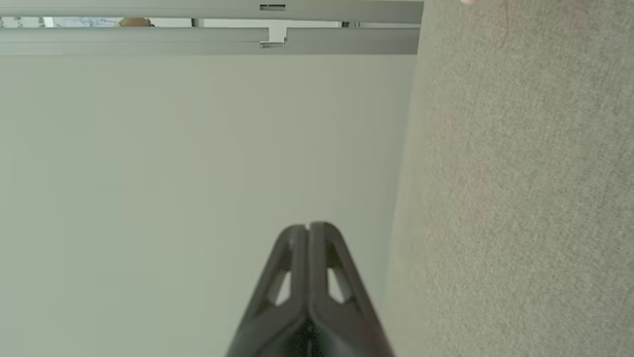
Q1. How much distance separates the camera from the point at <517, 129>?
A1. Roughly 257 mm.

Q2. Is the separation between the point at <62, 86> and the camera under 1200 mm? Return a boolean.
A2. True

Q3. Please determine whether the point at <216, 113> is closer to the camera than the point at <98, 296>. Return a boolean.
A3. True

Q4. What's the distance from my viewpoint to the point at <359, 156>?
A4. Roughly 829 mm.

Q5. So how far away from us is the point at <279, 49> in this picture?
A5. Roughly 736 mm.

